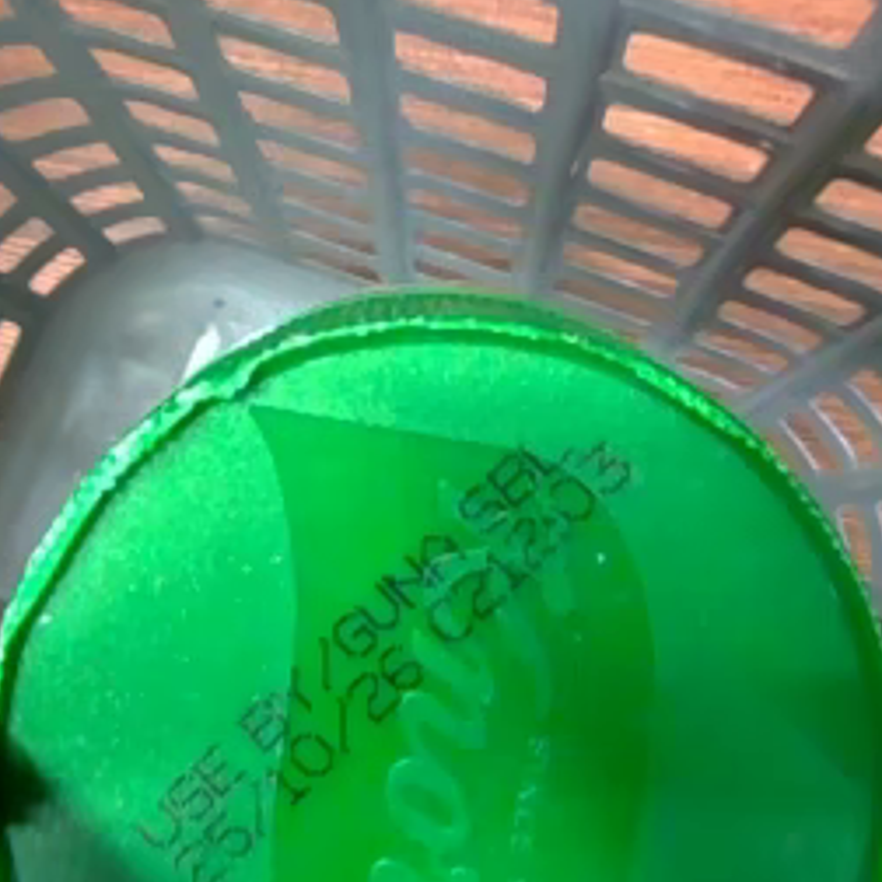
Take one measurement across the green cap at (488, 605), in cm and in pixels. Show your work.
True size ≈ 6.3 cm
Edge pixels: (12, 605), (866, 605)
Size in pixels = 866 − 12 = 854 px
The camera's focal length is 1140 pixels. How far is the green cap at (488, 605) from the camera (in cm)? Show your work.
Depth = focal length × true size / size in pixels = 1140 × 6.3 / 854 = 8.4 cm
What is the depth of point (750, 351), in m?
0.255
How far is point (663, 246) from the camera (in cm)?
22.0
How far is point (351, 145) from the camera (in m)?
0.231
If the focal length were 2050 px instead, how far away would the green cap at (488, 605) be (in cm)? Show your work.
Depth = focal length × true size / size in pixels = 2050 × 6.3 / 854 = 15.1 cm
